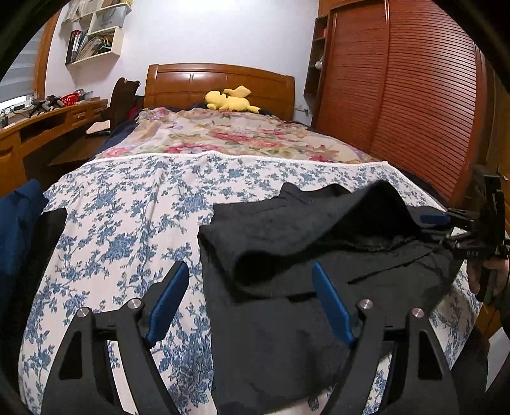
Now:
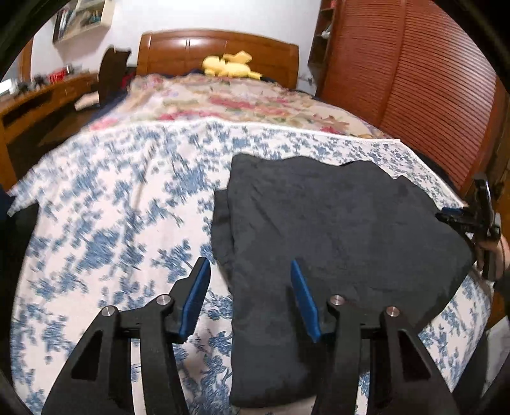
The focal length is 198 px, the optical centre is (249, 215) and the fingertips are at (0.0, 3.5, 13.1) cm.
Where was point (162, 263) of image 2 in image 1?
[169, 256]
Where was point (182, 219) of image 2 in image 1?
[185, 228]
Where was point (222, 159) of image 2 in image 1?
[219, 186]
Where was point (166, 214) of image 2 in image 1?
[174, 225]
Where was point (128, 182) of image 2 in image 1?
[143, 200]
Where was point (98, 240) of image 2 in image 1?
[119, 240]
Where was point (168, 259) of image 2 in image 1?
[174, 254]
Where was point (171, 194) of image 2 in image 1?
[178, 211]
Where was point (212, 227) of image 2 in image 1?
[207, 233]
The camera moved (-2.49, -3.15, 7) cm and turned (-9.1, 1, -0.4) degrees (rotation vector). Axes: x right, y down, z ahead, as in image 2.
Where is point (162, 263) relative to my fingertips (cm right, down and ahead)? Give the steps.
Match in image 1: (169, 256)
Lens distortion: small
Corrected for the turn = (169, 256) rotated by (9.1, -1, 0.4) degrees = (166, 224)
Disparity in y = 224 − 263 = -39 px
Pixels from centre = 224 − 215 = 9 px
Depth = (focal length × move down − pixels from centre × move ahead) ÷ disparity = (198 × (-3.15) − 9 × 7) ÷ (-39) = (-623.7 − 63) ÷ (-39) = -686.7 ÷ (-39) = 17.6 cm
Right of the camera ≈ -8.5 cm
Down from the camera ≈ 4.7 cm
Offset = (right, down, depth) − fingertips = (-8.5, 4.7, 17.6) − (0.0, 3.5, 13.1) = (-8.5, 1.2, 4.5) cm
Between the fingers? no
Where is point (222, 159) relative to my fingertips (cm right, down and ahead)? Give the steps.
Match in image 1: (219, 186)
Lens distortion: small
Corrected for the turn = (219, 186) rotated by (9.1, -1, 0.4) degrees = (215, 152)
Disparity in x = 215 − 222 = -7 px, too small to triangulate
Depth ≈ 35.1 cm
Right of the camera ≈ -5.1 cm
Down from the camera ≈ -10.2 cm
Offset = (right, down, depth) − fingertips = (-5.1, -10.2, 35.1) − (0.0, 3.5, 13.1) = (-5.1, -13.7, 22.0) cm
Between the fingers? no
